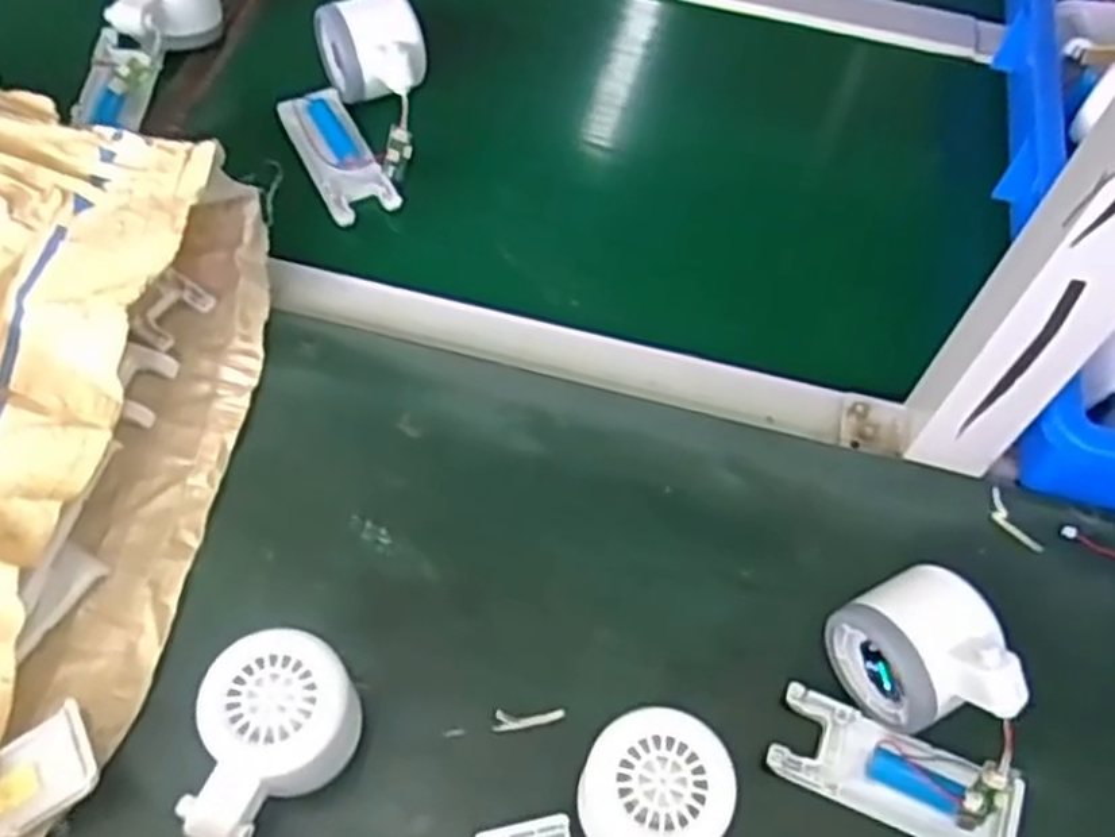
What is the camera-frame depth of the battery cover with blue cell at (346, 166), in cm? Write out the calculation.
Opposite edges: (285, 100), (352, 225)
Actual span across the view ~ 8.5 cm
Span in pixels = sqrt((352 - 285)**2 + (225 - 100)**2) = 142 px
Focal length ~ 1000 px
Distance from the camera = focal length * actual span / span in pixels = 1000 * 8.5 / 142 = 59.9 cm
